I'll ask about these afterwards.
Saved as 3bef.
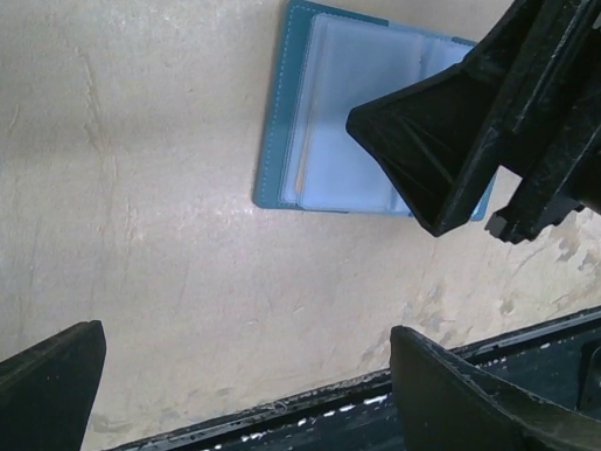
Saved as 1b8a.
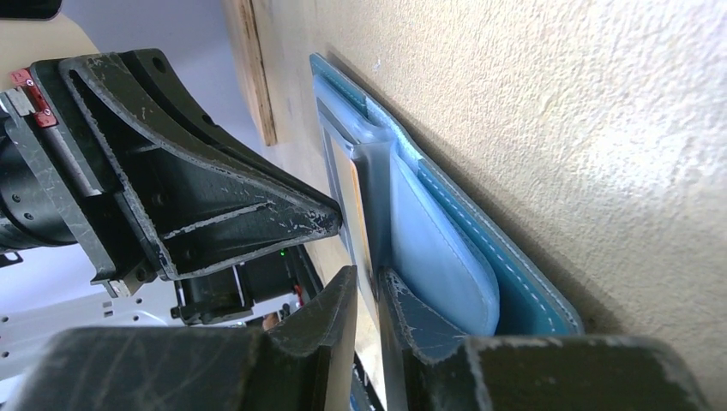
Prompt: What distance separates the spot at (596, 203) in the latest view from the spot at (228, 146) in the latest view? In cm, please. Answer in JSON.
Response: {"estimate_cm": 15.7}

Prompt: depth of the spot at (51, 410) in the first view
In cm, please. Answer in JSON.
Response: {"estimate_cm": 10.6}

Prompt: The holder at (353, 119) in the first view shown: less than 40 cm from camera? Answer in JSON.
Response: {"estimate": true}

